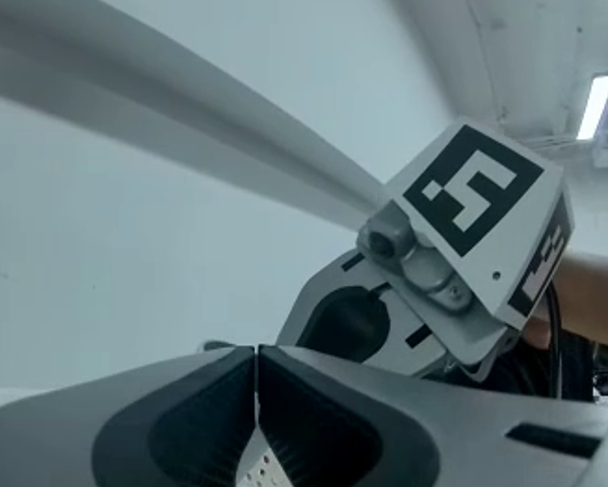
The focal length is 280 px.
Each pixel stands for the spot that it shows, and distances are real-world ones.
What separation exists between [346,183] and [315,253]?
12.03 inches

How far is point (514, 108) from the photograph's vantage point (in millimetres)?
2905

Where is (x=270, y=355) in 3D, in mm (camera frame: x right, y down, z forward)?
(-12, 44, 107)

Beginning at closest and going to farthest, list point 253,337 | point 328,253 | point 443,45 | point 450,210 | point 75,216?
point 450,210
point 75,216
point 253,337
point 328,253
point 443,45

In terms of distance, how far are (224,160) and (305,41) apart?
411mm

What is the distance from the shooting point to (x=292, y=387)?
0.09m

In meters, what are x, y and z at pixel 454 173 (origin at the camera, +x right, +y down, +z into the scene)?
(0.079, -0.034, 0.137)

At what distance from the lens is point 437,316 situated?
5.42 inches

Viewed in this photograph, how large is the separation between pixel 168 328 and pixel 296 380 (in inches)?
21.36

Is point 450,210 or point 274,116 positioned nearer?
point 450,210

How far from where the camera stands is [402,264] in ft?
0.50

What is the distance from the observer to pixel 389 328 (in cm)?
15.5

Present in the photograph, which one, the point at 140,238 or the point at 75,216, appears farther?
the point at 140,238

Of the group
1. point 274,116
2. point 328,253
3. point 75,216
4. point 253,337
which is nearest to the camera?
point 75,216

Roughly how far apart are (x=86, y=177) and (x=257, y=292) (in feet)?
1.61

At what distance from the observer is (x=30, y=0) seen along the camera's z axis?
0.682ft

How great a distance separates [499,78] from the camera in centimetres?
248.9

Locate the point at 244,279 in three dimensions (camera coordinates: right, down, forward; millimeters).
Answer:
(-148, 94, 698)

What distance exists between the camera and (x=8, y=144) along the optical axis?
28.2 cm

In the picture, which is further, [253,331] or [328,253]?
[328,253]

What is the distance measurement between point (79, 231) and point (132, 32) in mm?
358

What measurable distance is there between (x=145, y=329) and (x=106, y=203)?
260 millimetres

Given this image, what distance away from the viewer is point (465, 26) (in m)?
1.82
